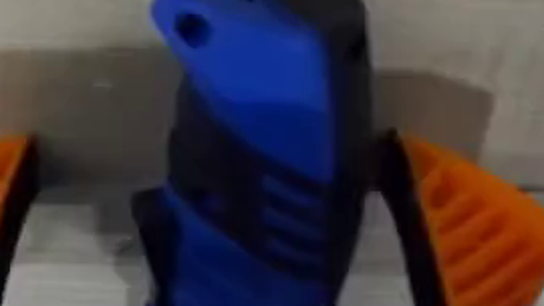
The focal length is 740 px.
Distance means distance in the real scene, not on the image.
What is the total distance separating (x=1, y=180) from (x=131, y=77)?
0.038 m

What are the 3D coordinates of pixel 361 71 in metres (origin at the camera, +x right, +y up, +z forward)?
(0.021, 0.020, 0.181)

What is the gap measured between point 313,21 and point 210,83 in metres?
0.028

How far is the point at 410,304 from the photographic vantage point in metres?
0.219

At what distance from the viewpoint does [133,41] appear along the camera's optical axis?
0.530ft

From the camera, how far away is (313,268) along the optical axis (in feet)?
0.596

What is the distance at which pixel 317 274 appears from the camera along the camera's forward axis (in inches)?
7.17

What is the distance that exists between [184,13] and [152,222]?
50 mm

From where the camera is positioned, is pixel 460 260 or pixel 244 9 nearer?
pixel 460 260

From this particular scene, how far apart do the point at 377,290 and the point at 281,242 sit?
5.4cm

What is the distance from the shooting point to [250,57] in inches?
6.81

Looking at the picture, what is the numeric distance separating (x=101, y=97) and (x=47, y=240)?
0.156 ft

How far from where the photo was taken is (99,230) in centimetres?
19.1

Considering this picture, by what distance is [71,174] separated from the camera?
180 mm

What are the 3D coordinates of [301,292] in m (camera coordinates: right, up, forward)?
(0.007, -0.034, 0.181)

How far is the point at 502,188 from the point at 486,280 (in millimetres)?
33

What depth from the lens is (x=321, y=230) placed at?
0.589ft

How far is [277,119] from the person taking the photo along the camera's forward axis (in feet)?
0.579

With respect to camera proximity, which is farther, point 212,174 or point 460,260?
point 212,174

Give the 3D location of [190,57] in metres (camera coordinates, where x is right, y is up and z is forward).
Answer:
(-0.020, 0.023, 0.175)
